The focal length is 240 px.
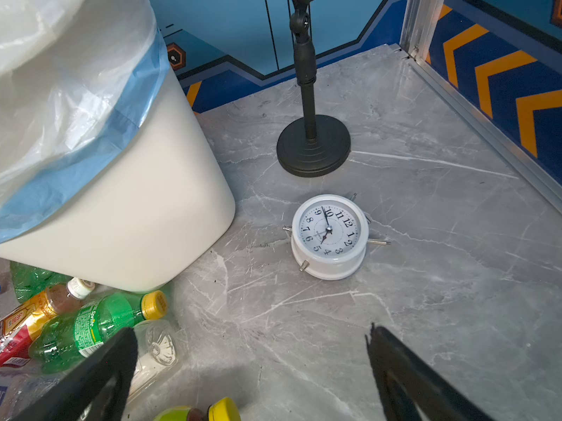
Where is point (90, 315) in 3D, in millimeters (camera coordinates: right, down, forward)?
(-222, 115, 252)

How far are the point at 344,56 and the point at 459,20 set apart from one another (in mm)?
181

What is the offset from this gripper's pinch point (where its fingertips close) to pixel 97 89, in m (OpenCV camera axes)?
(-0.097, -0.116, 0.034)

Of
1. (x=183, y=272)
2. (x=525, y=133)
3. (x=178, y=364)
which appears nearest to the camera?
(x=178, y=364)

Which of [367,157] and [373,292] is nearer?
[373,292]

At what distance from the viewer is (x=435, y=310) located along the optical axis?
0.261 metres

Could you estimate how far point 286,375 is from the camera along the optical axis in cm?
25.1

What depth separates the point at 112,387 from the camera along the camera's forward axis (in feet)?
0.251

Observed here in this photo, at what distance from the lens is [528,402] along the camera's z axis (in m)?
0.222

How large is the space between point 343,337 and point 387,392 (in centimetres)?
18.6

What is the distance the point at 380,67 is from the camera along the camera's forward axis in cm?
45.4

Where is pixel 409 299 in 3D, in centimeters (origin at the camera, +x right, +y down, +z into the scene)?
(13.1, 8.7, 26.9)

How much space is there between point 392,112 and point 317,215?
0.751 feet

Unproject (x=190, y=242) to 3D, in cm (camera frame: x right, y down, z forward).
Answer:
(-11.5, 3.8, 28.7)

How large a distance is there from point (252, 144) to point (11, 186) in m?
0.336

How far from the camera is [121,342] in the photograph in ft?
0.265

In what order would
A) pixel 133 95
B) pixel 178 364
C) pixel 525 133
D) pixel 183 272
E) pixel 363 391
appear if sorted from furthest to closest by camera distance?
pixel 525 133 > pixel 183 272 > pixel 178 364 > pixel 363 391 > pixel 133 95

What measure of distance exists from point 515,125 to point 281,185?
13.48 inches

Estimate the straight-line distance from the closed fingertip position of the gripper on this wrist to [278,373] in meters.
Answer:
0.194

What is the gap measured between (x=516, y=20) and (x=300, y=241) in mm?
390

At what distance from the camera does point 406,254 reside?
0.953ft

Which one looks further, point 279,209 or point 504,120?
point 504,120

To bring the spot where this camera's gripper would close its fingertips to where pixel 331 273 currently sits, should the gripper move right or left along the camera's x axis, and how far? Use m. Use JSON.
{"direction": "right", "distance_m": 0.067}

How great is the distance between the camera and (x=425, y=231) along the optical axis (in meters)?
0.300

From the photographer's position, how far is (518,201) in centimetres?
30.0

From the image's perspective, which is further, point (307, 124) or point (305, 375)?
point (307, 124)

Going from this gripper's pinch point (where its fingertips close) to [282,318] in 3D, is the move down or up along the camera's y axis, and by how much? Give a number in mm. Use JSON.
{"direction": "down", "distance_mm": 68}
